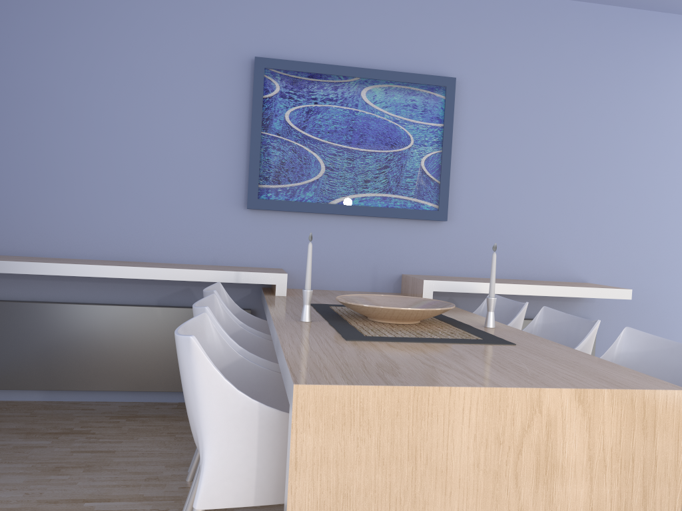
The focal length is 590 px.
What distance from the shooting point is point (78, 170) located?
343 cm

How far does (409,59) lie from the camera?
12.2ft

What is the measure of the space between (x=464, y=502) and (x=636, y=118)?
136 inches

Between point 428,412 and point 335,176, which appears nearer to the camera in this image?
point 428,412

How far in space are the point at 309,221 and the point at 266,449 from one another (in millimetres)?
2295

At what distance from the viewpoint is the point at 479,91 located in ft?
12.5

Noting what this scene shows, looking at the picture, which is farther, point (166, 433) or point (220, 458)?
point (166, 433)

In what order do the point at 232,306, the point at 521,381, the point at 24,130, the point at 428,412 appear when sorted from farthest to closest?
1. the point at 24,130
2. the point at 232,306
3. the point at 521,381
4. the point at 428,412

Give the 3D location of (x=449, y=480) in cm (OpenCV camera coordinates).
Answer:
(26, 53, 139)

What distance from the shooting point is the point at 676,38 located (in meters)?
4.02

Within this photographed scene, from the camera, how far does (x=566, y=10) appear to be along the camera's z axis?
3.88m

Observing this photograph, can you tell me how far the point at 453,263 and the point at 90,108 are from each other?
2.39m

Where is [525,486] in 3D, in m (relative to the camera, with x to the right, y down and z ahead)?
(0.44, 0.56, 1.43)

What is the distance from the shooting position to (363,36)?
3672 mm

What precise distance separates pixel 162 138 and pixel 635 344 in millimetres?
2728

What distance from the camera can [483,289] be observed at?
11.1ft

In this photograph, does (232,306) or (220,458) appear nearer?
(220,458)

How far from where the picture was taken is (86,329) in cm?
340

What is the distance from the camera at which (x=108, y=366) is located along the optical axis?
3.42 meters

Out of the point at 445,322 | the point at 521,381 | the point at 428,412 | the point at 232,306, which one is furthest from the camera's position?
the point at 232,306

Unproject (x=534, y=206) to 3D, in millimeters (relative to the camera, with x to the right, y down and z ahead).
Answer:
(1278, -323, 3900)

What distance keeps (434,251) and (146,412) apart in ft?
6.52

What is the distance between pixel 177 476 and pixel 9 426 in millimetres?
1099
